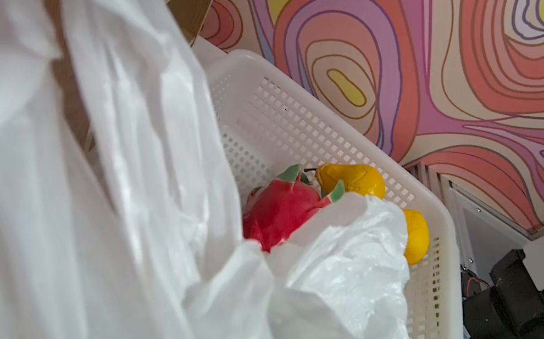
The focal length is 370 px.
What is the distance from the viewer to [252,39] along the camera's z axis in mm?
679

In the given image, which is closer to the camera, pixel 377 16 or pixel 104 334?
pixel 104 334

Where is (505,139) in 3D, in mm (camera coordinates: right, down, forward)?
(420, -55, 697)

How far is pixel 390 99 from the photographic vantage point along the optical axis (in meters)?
0.69

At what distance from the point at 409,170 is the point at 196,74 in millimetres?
755

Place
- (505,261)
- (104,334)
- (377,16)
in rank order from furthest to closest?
(377,16), (505,261), (104,334)

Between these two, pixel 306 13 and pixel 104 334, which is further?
pixel 306 13

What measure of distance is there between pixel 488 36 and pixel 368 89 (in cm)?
19.8

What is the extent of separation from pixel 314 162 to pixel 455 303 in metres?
0.22

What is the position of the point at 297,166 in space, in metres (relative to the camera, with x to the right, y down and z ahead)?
(0.032, -0.006, 0.493)

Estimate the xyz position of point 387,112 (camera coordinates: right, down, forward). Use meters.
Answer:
(0.215, -0.105, 0.707)

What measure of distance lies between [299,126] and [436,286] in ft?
0.77

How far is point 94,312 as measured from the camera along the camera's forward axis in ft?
0.21

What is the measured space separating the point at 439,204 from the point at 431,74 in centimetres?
25.8

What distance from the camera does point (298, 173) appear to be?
47.5 centimetres

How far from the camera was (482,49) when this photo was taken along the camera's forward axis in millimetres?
605

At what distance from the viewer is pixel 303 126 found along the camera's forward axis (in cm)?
50.0

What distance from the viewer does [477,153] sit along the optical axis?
2.378 ft

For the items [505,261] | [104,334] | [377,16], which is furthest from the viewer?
[377,16]

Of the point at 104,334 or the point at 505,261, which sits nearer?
the point at 104,334

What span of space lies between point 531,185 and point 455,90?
25.0cm

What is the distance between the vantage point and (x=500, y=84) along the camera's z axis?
2.086ft

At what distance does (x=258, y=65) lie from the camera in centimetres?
47.3
